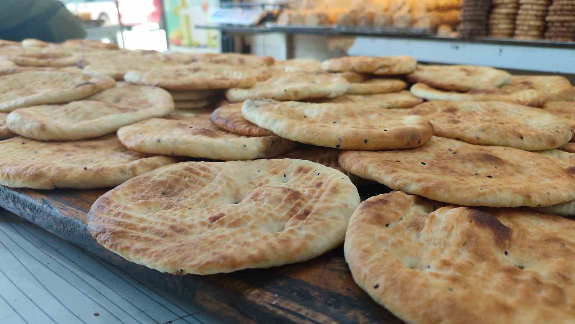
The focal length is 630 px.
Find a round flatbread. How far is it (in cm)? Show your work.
Position in the image: (226, 214)
Opposite edges: (88, 226), (357, 203)
Size in pixels = √((357 - 88)² + (226 - 203)²) = 270 px
Physical size ≈ 22.0 cm
Distance from the camera = focal length · physical size / size in pixels = 630 · 22.0 / 270 = 51.3 cm
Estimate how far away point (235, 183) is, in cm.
55.4
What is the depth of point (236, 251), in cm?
48.1
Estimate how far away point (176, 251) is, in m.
0.483
